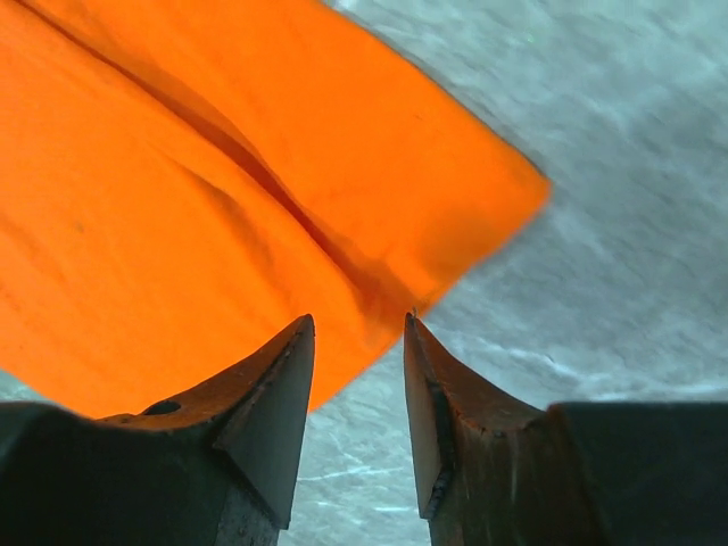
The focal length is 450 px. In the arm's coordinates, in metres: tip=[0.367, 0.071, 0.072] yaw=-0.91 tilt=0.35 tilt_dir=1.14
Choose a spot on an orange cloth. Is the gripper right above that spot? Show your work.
Orange cloth: pixel (225, 170)
Where the gripper would land: (385, 241)
Error right in the picture ≈ -0.069 m
Error up in the picture ≈ 0.030 m
Picture right, in the arm's axes = (cos(yaw), sin(yaw)) = (cos(-0.91), sin(-0.91)) = (0.614, -0.790)
Picture up, in the arm's axes = (-sin(yaw), cos(yaw)) = (0.790, 0.614)
Move = error right × picture right + error up × picture up = -0.069 × (0.614, -0.790) + 0.030 × (0.790, 0.614) = (-0.019, 0.073) m
Target = tip + move = (0.367, 0.071) + (-0.019, 0.073) = (0.348, 0.144) m
Length of the move = √((-0.019)² + 0.073²) = 0.075 m
Lined up (within 0.02 m)? 0.075 ≥ 0.02, so no
